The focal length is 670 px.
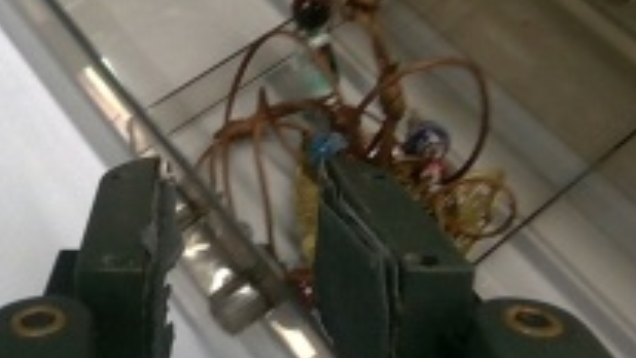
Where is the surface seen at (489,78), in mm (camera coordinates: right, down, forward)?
(46, -28, 198)

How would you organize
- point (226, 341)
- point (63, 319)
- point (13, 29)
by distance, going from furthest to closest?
point (13, 29) > point (226, 341) > point (63, 319)

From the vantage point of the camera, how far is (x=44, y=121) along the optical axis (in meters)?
0.17

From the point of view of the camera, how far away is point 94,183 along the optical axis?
162 millimetres

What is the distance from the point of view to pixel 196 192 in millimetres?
141

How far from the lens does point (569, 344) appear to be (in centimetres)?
7.2

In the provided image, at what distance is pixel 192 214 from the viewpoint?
0.15m

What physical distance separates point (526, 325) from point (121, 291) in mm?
43

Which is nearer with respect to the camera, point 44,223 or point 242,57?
point 44,223

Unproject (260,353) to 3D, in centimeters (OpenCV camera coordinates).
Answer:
(-1.3, 4.0, 15.3)

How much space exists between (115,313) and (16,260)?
0.307 ft

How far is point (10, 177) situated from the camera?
0.521ft

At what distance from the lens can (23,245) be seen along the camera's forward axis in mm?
152

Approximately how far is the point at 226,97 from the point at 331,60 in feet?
0.10

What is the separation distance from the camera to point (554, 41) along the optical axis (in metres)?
0.21

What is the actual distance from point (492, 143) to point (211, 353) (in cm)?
9.3

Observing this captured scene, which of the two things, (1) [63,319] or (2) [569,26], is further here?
(2) [569,26]

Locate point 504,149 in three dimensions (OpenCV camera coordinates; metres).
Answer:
(0.047, -0.008, 0.189)

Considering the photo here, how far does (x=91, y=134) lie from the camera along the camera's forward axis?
0.553 feet

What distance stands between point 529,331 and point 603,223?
0.12 meters

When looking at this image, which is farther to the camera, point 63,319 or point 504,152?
point 504,152

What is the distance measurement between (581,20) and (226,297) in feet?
0.46

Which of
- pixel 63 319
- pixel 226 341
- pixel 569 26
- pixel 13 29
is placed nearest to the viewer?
pixel 63 319
